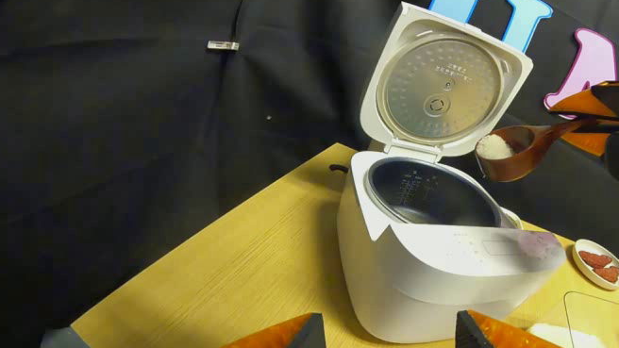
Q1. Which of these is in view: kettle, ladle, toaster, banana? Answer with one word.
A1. Ladle

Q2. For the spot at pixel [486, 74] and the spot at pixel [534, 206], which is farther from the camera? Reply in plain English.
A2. Between the spot at pixel [534, 206] and the spot at pixel [486, 74], the one that lies farther from the camera is the spot at pixel [534, 206].

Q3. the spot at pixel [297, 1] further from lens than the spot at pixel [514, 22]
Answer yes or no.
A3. yes

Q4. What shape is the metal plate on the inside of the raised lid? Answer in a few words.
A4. Round, like a disc

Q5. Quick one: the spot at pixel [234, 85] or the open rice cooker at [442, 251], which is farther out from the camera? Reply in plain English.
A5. Between the spot at pixel [234, 85] and the open rice cooker at [442, 251], the one that lies farther from the camera is the spot at pixel [234, 85].

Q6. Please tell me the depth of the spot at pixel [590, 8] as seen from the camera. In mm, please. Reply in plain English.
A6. The spot at pixel [590, 8] lies at roughly 418 mm from the camera.

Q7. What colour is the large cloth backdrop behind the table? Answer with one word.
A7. Black

